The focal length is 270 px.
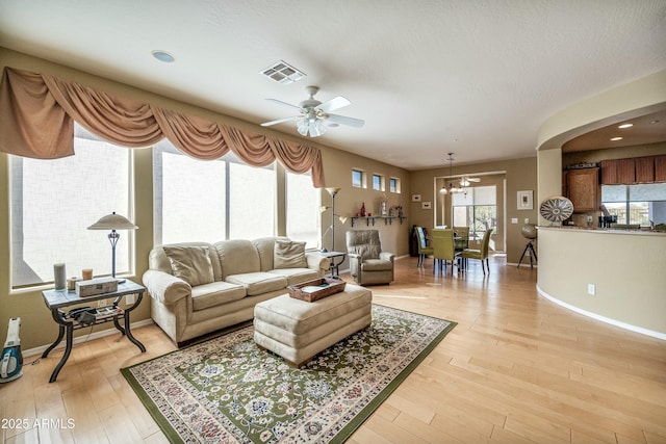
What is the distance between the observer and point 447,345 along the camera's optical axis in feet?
8.91

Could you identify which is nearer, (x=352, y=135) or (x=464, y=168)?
(x=352, y=135)

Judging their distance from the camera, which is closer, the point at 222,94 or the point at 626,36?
the point at 626,36

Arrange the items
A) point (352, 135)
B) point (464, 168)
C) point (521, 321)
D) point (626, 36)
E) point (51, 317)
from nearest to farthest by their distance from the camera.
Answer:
point (626, 36)
point (51, 317)
point (521, 321)
point (352, 135)
point (464, 168)

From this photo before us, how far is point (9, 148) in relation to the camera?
2338 millimetres

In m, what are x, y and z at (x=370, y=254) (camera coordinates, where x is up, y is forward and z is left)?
(-0.64, 5.39, -0.75)

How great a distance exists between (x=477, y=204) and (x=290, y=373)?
9233mm

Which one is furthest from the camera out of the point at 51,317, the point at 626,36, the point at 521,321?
the point at 521,321

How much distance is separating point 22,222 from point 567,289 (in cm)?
642

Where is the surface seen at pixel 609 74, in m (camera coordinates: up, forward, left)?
(1.53, 2.82, -2.87)

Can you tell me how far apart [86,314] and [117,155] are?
1.77 m

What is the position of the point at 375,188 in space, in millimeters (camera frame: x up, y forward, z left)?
(898, 7328, -1137)

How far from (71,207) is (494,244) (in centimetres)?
1042

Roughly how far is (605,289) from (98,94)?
616 centimetres

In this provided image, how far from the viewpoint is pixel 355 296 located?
9.30 feet

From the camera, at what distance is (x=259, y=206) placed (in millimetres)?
4559

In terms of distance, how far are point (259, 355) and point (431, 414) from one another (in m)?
1.53

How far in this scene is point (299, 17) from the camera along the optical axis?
78.6 inches

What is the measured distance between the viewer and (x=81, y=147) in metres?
2.87

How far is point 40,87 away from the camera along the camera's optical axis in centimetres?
249

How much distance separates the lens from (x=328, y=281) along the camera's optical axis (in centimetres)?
300

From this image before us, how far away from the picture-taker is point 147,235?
329cm

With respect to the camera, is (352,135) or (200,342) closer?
(200,342)
